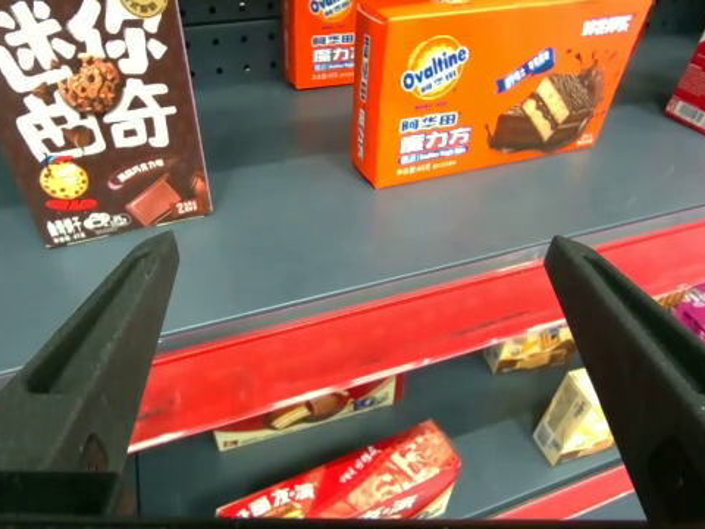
Input: Would the shelf seen at column 304, row 279 be farther from the viewpoint than the surface at column 604, row 318? Reply YES or NO.
Output: YES
Input: The surface at column 677, row 241 or the surface at column 246, row 379, farther from camera?
Output: the surface at column 677, row 241
Input: Checking: how far is the surface at column 2, row 484 from my camera right now? Roughly is fine.
Output: 6 centimeters
